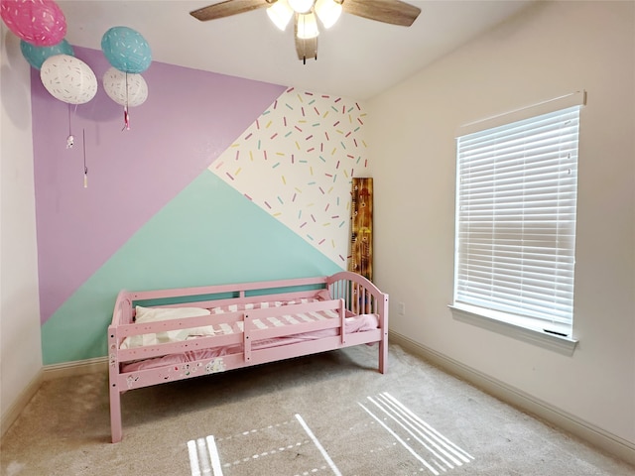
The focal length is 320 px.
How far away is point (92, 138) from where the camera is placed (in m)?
2.46

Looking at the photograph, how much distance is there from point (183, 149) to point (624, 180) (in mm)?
2945

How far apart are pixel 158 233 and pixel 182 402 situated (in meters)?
1.33

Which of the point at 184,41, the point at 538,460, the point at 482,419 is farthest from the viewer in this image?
the point at 184,41

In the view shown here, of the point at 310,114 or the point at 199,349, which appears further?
the point at 310,114

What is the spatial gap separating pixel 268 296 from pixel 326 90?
6.85 ft

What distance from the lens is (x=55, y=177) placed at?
2367 millimetres

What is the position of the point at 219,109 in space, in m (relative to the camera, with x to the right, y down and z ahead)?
(-0.87, -1.14, 2.85)

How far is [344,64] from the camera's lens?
8.75 feet

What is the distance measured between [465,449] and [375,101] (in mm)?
3033

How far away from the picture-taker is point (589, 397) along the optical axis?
1748 mm

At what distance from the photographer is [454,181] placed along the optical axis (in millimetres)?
2510

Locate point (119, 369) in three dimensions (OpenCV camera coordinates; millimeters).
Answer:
(-1101, 731, 1790)

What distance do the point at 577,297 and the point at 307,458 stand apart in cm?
170

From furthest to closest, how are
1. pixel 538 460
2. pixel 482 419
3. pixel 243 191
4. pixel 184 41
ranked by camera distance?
pixel 243 191, pixel 184 41, pixel 482 419, pixel 538 460

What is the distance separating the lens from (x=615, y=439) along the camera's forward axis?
164 cm

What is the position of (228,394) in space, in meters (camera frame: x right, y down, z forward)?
(-0.61, 1.08, 2.21)

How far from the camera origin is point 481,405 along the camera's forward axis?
2084mm

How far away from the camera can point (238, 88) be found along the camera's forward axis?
291 centimetres

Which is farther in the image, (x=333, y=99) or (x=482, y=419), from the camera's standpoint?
(x=333, y=99)

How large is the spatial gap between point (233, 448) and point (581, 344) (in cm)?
197

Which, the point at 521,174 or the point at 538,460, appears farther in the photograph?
the point at 521,174

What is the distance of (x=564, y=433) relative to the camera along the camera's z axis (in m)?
1.81
